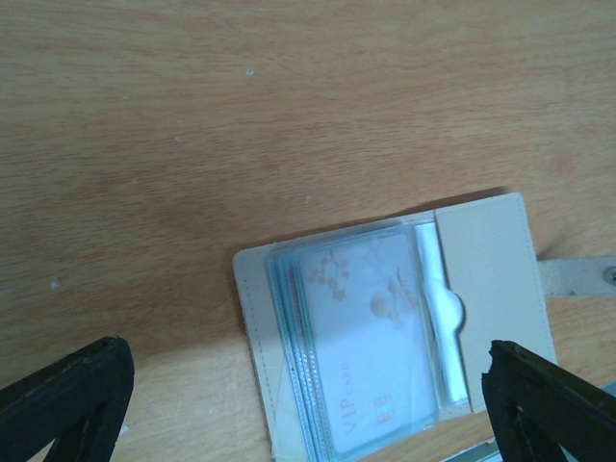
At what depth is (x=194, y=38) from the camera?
156 mm

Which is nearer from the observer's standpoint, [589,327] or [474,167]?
[474,167]

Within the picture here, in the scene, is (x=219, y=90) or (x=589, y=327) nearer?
(x=219, y=90)

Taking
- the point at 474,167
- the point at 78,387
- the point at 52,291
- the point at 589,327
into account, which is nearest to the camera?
the point at 78,387

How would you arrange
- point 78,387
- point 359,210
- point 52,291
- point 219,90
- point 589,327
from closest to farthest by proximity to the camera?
point 78,387 < point 52,291 < point 219,90 < point 359,210 < point 589,327

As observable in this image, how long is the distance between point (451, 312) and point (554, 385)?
0.388 ft

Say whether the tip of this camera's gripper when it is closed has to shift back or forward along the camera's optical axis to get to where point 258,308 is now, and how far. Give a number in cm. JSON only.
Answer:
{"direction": "forward", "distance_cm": 6.1}

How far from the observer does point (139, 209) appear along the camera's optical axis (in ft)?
0.481

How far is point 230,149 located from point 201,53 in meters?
0.042

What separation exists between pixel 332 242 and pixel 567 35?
20.8 centimetres

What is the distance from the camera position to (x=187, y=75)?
0.155 metres

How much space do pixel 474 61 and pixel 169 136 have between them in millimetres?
167

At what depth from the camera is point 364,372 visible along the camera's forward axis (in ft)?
0.534

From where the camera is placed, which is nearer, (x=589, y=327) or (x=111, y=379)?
(x=111, y=379)

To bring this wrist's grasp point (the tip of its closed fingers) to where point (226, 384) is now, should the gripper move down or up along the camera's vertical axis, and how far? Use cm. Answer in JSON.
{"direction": "down", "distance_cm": 3.1}

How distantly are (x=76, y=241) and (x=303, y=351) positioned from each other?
0.098m

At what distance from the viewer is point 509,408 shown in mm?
82

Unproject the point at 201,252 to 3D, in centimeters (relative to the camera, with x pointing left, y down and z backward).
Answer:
(4.2, 1.0, -15.4)

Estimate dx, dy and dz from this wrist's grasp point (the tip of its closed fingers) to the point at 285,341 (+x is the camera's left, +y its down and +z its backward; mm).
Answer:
(9, 13, -62)

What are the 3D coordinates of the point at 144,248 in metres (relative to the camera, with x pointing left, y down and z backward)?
(0.063, 0.008, -0.147)

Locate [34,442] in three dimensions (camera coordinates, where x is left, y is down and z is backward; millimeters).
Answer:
(46, 36, -63)

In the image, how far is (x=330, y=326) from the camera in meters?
0.158

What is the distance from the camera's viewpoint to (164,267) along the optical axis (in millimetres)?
149

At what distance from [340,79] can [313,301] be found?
10.4 centimetres

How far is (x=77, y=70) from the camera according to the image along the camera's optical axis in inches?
5.55

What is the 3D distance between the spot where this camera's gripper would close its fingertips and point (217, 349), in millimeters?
72

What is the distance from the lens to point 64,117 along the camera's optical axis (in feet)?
0.456
